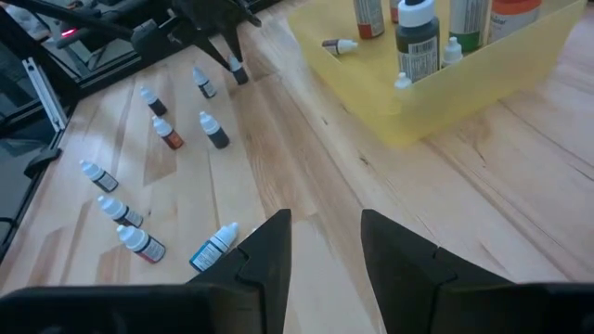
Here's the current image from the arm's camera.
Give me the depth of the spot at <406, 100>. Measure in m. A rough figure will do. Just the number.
0.23
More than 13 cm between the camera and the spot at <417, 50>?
yes
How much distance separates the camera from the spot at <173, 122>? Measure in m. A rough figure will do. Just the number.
0.44
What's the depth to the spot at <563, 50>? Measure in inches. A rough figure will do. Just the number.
11
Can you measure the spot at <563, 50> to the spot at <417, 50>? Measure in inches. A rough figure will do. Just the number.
6
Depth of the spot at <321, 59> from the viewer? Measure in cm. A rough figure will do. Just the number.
36
